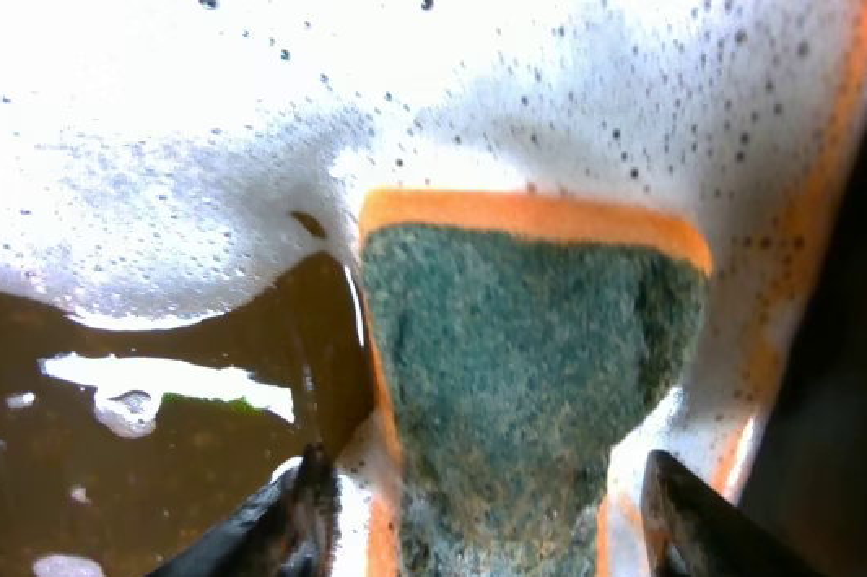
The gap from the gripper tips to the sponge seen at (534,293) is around 3.7 centimetres.
